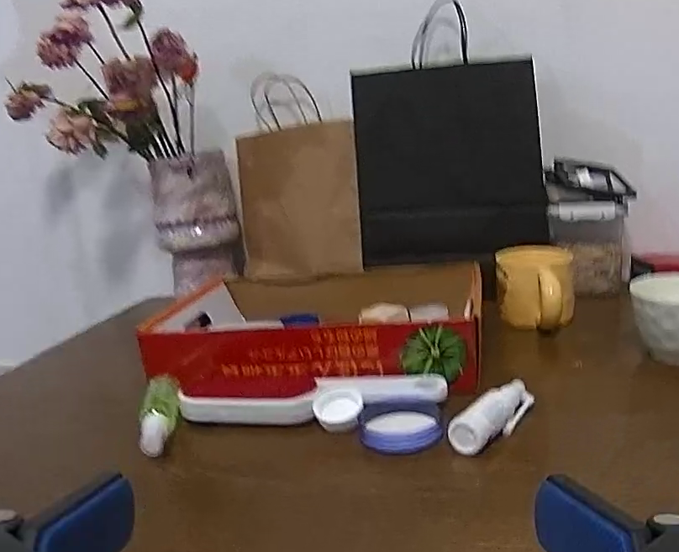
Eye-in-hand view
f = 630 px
The range from the camera to the red cardboard box at column 311, row 361 is 0.561 m.
Comparing how far the black paper bag at column 450, row 160 and the green tube at column 160, row 412 are from the camera, the farther is the black paper bag.
When the point at column 610, row 355 and the point at column 613, row 257 are compared by camera distance, the farther is the point at column 613, row 257.
The distance between the camera and the small white jar at column 340, row 409 comes out to 0.498 m.
Between the long white-and-red case at column 252, row 409 and the white spray bottle at column 487, row 420, the one that comes first in depth is the white spray bottle.
